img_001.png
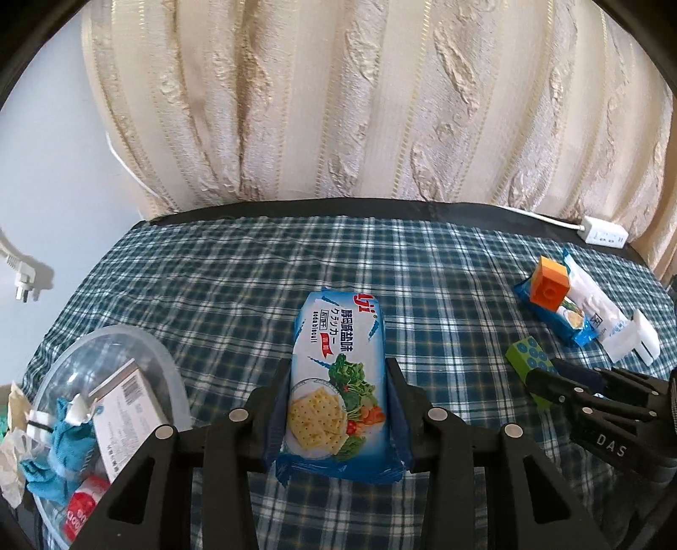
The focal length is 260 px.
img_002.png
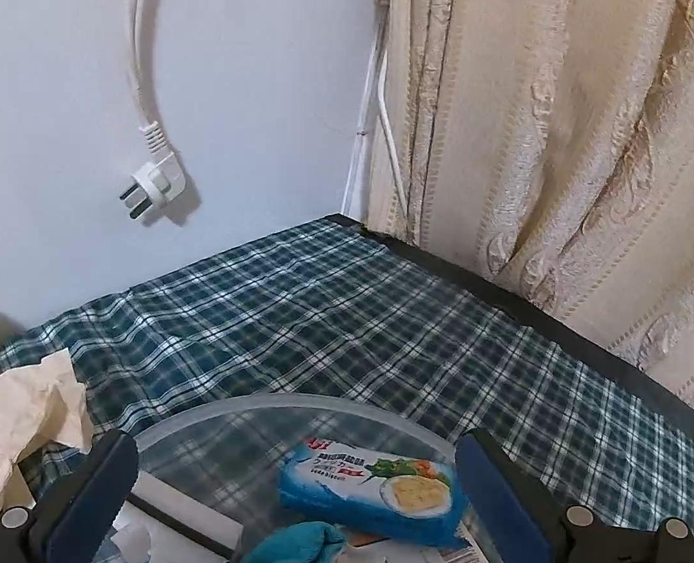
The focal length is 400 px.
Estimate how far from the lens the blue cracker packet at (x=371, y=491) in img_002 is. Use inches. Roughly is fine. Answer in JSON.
{"value_in": 6}
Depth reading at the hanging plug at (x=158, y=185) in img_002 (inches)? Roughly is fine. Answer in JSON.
{"value_in": 11}
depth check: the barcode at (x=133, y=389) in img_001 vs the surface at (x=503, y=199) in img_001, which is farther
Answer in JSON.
{"value": "surface at (x=503, y=199) in img_001"}
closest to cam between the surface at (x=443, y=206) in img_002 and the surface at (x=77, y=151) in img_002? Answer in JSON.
{"value": "surface at (x=77, y=151) in img_002"}
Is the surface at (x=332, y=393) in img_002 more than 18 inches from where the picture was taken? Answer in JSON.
{"value": false}
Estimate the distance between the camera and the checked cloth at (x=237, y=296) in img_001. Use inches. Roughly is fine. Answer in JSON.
{"value_in": 10}
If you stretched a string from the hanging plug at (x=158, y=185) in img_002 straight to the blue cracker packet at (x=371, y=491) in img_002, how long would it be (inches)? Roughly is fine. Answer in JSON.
{"value_in": 10}
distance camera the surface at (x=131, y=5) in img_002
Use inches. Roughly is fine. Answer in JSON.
{"value_in": 8}
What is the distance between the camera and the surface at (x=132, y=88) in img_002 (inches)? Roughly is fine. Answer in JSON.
{"value_in": 9}
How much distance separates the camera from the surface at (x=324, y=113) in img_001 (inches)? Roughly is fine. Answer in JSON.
{"value_in": 11}
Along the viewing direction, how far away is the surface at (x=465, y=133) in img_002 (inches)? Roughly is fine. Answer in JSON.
{"value_in": 15}
